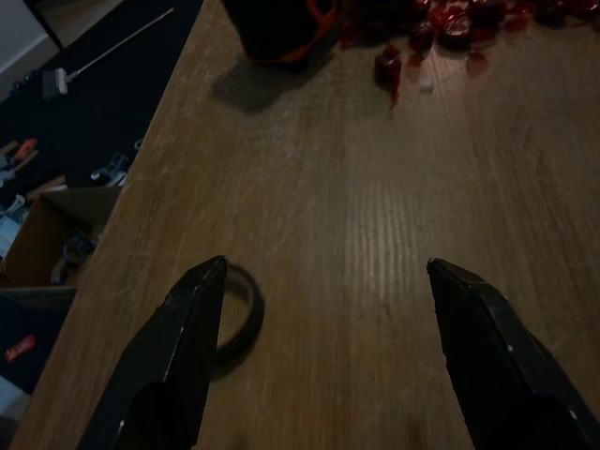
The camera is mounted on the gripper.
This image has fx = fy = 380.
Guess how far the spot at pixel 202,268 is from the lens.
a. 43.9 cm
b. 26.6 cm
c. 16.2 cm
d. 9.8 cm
d.
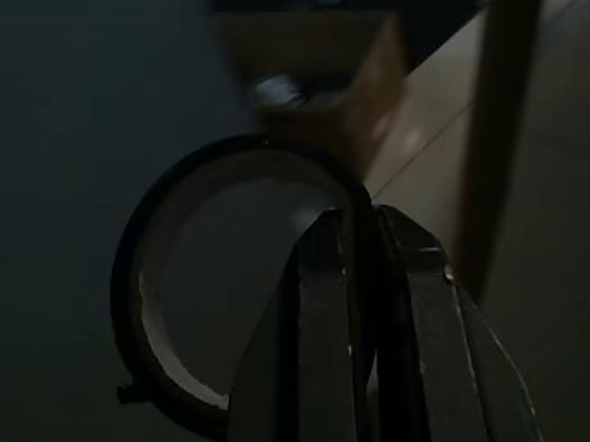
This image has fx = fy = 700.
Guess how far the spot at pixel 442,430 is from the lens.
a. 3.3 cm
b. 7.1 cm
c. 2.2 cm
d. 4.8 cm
b.
